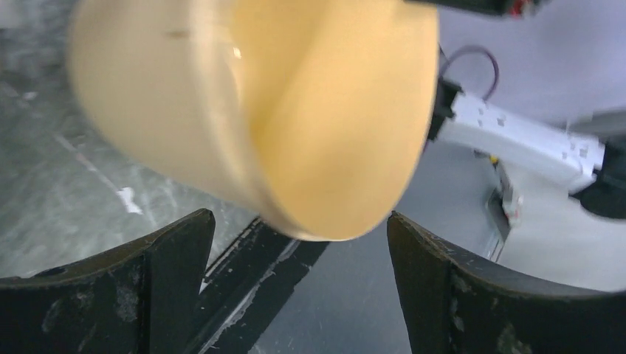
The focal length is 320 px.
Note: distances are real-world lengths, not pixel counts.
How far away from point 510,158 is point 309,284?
1.115 ft

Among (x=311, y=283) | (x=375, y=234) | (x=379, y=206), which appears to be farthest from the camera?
(x=375, y=234)

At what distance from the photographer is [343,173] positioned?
0.27 meters

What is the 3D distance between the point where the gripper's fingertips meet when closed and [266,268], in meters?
0.31

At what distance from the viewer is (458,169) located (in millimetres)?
732

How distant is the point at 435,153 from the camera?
68.1cm

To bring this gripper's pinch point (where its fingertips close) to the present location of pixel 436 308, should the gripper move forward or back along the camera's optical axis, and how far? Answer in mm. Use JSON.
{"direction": "back", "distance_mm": 59}

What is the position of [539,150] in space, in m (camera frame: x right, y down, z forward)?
(0.299, -0.038, 0.416)

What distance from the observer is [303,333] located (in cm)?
46.9

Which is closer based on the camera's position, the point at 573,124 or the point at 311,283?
the point at 311,283

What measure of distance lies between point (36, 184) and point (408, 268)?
354mm

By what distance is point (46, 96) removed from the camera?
12.17 inches

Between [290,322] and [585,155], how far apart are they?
1.502ft

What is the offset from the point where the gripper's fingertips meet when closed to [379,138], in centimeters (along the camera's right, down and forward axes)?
(6.6, -5.4, 13.4)

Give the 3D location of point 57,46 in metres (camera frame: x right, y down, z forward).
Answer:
(-0.255, -0.133, 0.316)

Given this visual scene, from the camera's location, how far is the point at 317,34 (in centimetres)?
31.5

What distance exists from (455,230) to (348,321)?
0.34 m

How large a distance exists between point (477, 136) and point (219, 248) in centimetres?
37.9

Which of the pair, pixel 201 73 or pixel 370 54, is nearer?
pixel 201 73

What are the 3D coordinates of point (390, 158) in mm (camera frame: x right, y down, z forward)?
(67, -18, 275)

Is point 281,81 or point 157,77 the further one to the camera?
point 281,81

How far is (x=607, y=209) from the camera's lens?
40.7 centimetres

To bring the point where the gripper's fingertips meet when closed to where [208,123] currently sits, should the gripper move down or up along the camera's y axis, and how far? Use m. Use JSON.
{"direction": "up", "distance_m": 0.040}

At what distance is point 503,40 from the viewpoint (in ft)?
2.02

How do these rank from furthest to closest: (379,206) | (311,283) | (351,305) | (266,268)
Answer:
1. (351,305)
2. (311,283)
3. (266,268)
4. (379,206)

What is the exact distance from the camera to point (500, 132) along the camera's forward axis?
0.42 metres
